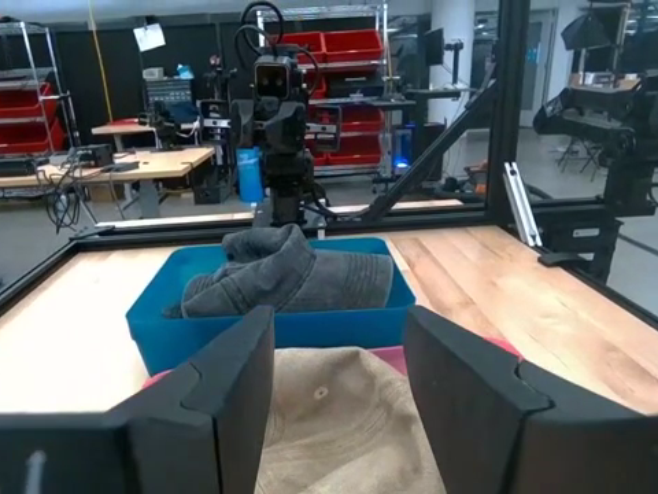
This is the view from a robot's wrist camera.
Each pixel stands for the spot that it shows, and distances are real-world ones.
How long would a straight line from pixel [640, 346] to pixel [618, 115] be?
=> 50.2 cm.
closer to camera: pixel [413, 412] or pixel [618, 115]?
=> Pixel [413, 412].
Which of these two is further from the camera: pixel [583, 231], pixel [13, 254]?
=> Pixel [13, 254].
Please compare pixel [640, 346] and pixel [465, 249] and say which is nearer to the camera.
=> Pixel [640, 346].
If I'm looking through this camera, how far away is pixel [229, 218]?
=> 83.1 cm.
